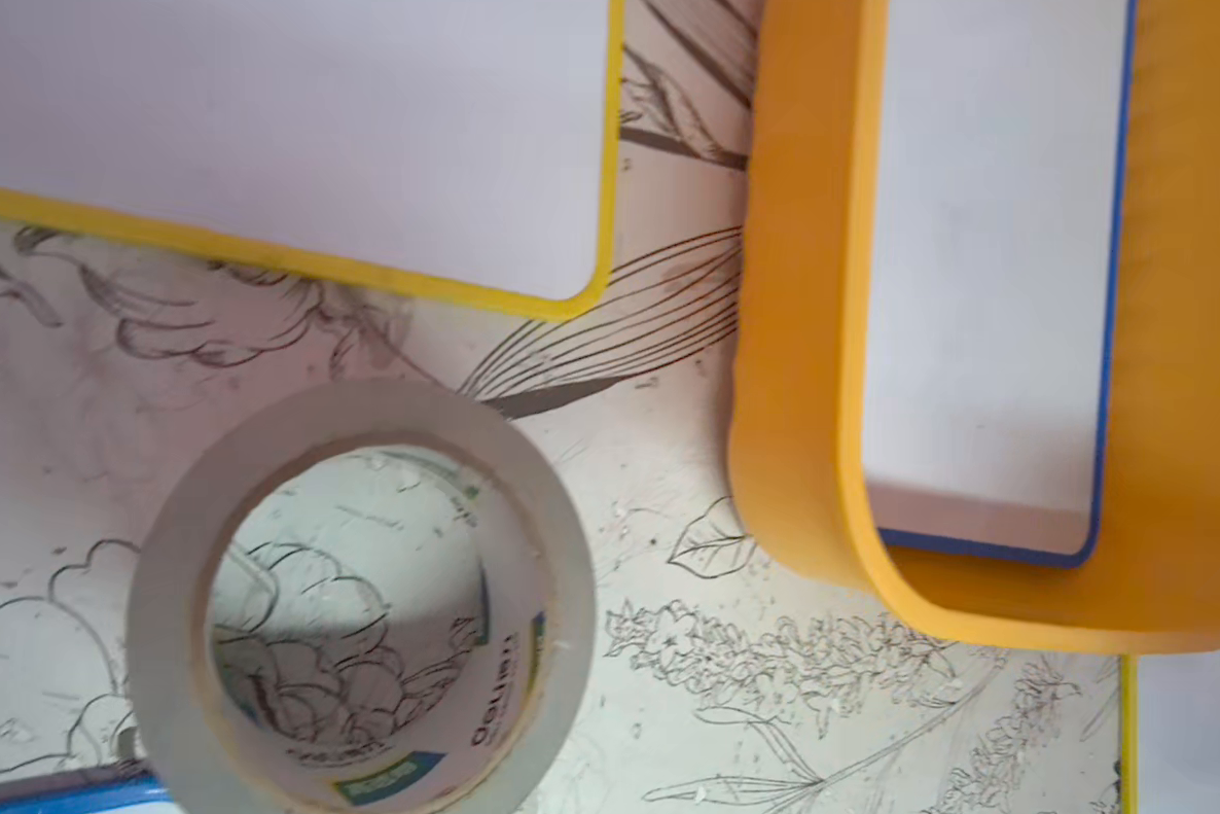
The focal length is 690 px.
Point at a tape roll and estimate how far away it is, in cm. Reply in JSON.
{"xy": [345, 754], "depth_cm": 18.8}
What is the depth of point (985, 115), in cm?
29.8
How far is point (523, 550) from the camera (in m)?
0.176
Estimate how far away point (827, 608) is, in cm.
27.6
